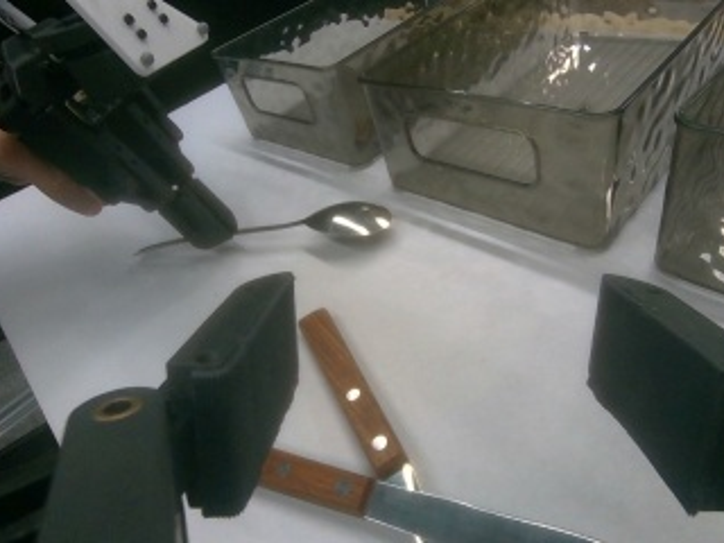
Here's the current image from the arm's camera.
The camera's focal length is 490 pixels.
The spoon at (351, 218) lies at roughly 0.292m from the camera.
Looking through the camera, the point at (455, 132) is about 0.261m away.
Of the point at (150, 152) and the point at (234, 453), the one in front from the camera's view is the point at (234, 453).
